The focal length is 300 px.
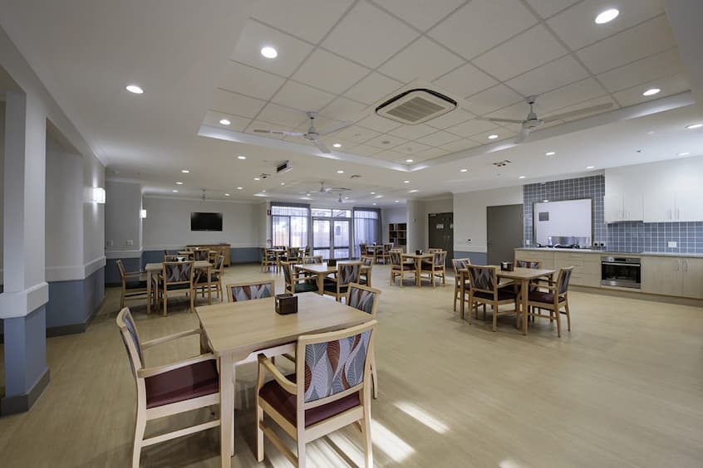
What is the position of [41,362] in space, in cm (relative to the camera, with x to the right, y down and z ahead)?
(-270, 112, 264)

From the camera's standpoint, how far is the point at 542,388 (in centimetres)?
261

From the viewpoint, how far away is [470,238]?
9945 millimetres

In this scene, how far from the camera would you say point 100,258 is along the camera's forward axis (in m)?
5.19

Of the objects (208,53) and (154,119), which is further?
(154,119)

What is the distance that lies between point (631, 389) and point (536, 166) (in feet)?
15.8

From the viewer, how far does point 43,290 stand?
2645mm

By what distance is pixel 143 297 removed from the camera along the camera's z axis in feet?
20.5

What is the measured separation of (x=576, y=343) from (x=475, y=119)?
304 cm

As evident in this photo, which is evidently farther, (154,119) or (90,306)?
(90,306)

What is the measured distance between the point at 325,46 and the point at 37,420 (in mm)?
3582

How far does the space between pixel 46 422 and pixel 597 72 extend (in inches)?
215

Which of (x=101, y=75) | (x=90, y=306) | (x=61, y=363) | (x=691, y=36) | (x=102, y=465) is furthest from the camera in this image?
(x=90, y=306)

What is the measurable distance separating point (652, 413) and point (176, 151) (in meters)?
6.50

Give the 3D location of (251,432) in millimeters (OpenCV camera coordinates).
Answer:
(-682, 1355, 2062)

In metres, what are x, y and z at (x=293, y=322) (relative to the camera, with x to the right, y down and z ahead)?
(-0.39, 0.60, 2.05)

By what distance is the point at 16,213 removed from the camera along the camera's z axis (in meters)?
2.32

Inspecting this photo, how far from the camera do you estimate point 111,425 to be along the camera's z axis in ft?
7.05

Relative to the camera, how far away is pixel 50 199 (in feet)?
12.4

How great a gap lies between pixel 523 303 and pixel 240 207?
456 inches

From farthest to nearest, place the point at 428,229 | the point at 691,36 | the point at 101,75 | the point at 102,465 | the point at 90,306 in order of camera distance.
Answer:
the point at 428,229
the point at 90,306
the point at 101,75
the point at 691,36
the point at 102,465

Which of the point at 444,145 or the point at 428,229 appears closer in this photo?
the point at 444,145

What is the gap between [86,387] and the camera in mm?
2662
